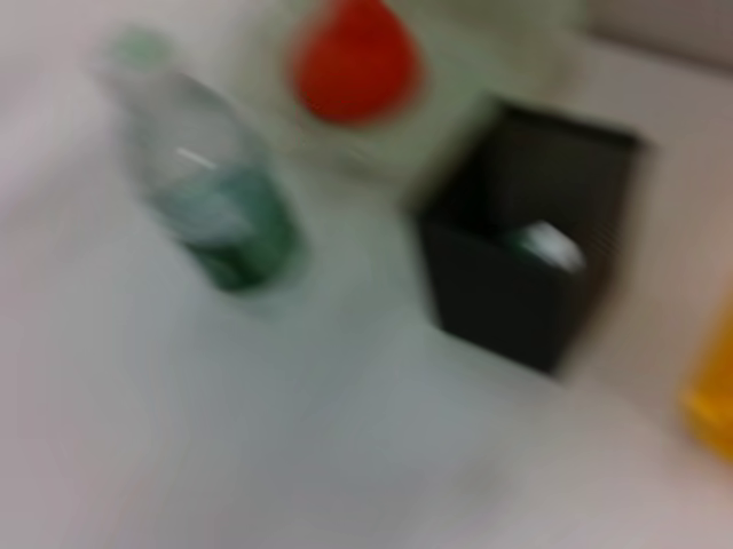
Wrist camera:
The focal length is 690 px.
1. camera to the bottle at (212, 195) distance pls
12.7 in.
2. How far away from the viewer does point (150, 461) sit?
14.0 in.
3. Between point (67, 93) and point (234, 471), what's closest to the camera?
Point (234, 471).
